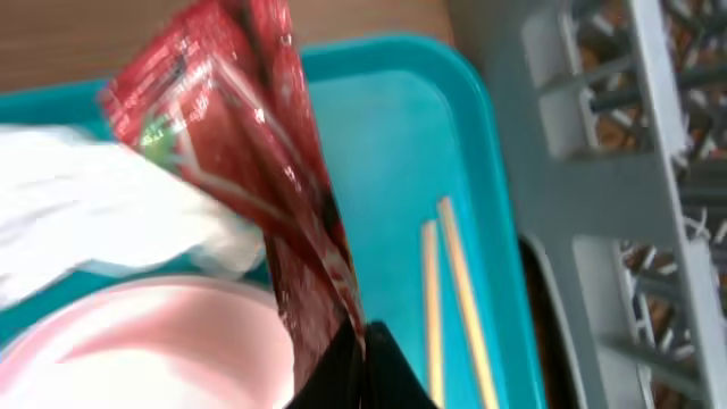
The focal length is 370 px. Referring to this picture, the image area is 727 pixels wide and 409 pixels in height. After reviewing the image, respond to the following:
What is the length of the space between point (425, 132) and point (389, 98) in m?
0.028

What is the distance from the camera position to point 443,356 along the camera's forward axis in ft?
0.709

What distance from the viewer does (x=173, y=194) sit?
17.1 cm

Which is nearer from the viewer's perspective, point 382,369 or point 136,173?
point 382,369

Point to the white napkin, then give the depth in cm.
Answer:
(102, 216), 16.1 cm

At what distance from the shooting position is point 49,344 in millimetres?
161

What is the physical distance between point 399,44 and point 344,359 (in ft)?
0.553

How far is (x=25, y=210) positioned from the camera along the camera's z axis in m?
0.153

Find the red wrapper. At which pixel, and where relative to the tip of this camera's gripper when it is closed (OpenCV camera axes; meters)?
[245,148], offset (-0.033, -0.050, 0.010)

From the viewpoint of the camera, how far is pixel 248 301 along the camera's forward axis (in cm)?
17.9

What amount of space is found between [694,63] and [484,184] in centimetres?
15.8

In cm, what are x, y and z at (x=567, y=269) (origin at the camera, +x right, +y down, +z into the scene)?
(10.0, 3.2, 18.1)

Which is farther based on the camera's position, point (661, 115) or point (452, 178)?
point (452, 178)

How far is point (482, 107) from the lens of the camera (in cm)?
19.9

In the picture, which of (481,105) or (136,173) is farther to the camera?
(481,105)

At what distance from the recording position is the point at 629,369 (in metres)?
0.173

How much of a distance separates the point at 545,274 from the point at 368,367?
156 mm

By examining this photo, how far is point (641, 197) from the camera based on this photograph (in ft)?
0.434

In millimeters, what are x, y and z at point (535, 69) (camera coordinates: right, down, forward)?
(77, -61, 166)
